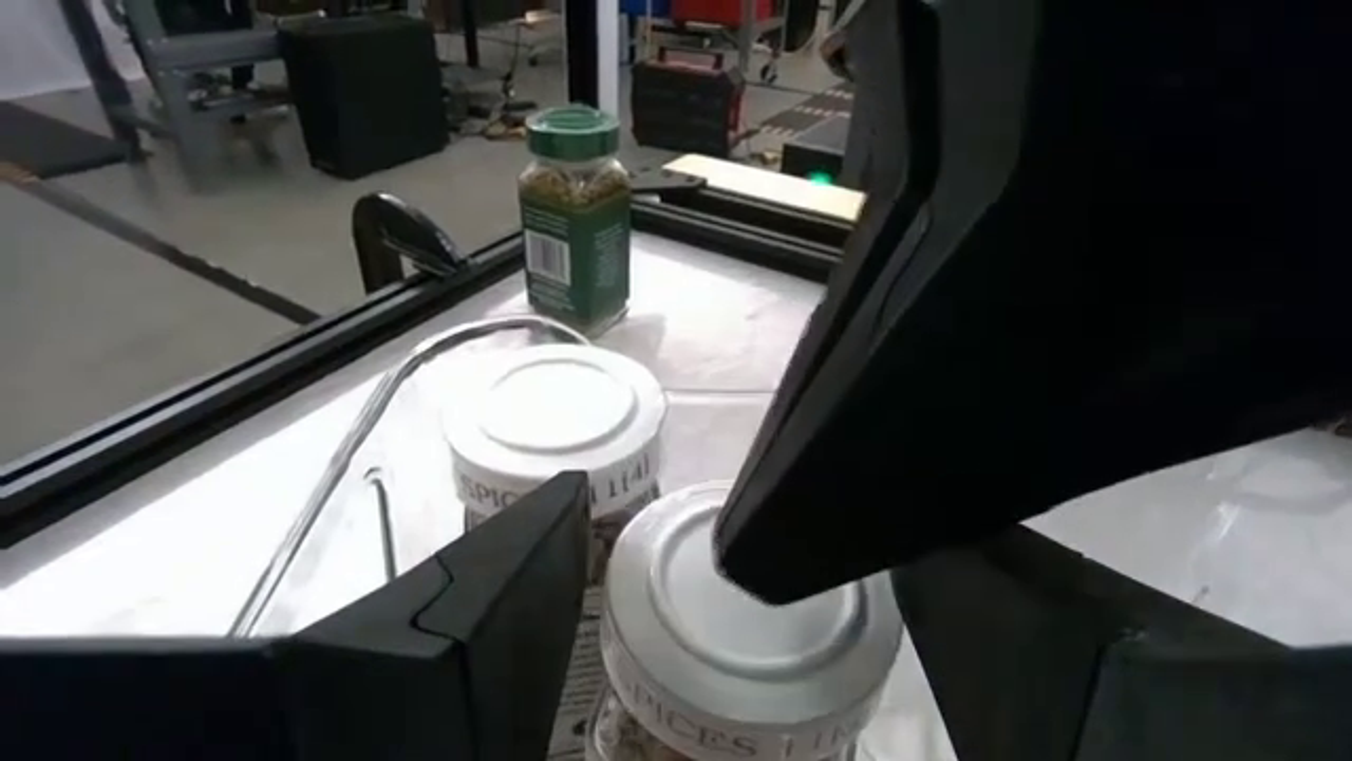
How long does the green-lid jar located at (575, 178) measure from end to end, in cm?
11 cm

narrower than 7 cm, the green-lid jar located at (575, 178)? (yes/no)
Yes

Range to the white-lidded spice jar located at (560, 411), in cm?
12 cm

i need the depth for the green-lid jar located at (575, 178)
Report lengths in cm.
32 cm

